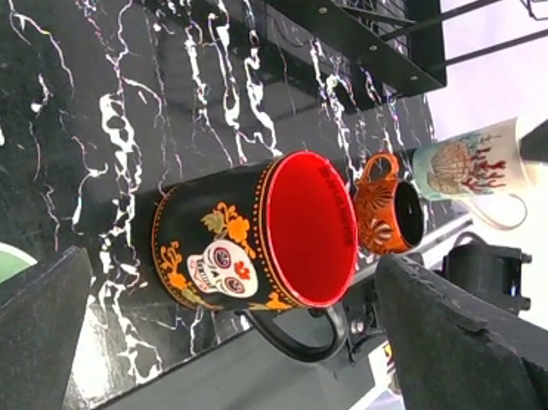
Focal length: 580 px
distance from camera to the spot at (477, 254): 570 mm
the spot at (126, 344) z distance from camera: 389 mm
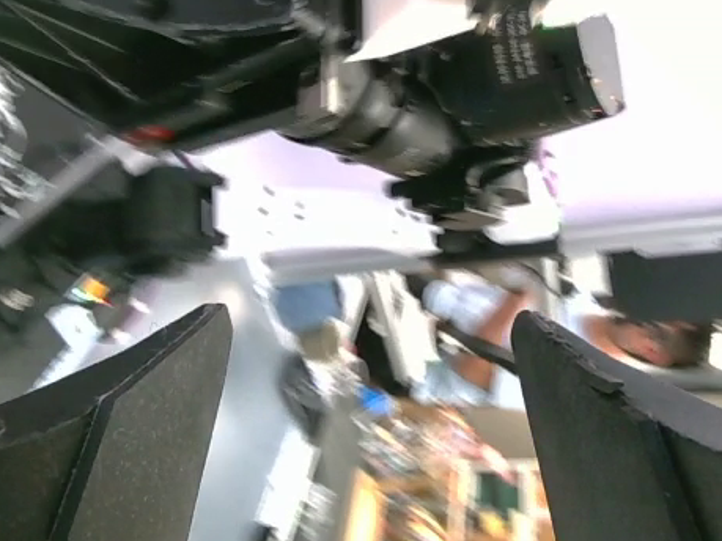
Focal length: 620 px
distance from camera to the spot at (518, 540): 3378 mm
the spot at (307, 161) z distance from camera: 803 mm
